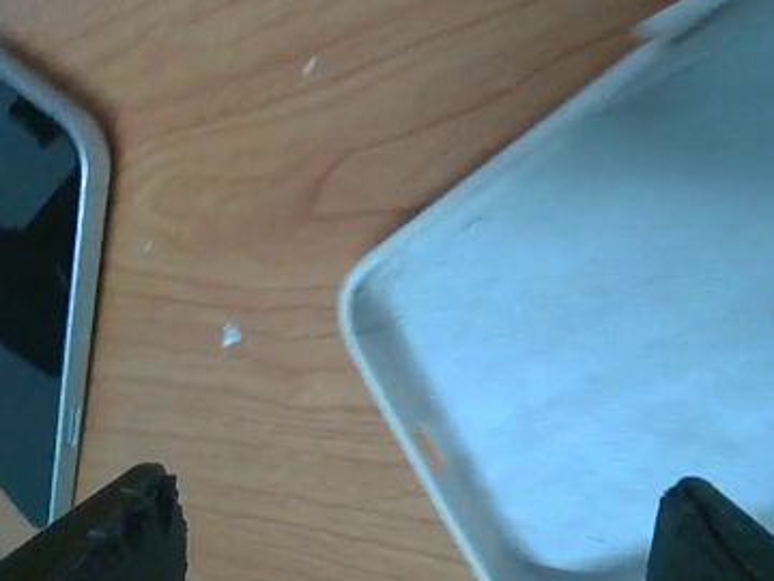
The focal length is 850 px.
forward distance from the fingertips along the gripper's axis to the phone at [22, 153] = 13.4 cm
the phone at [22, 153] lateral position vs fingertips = Left: 10.7 cm
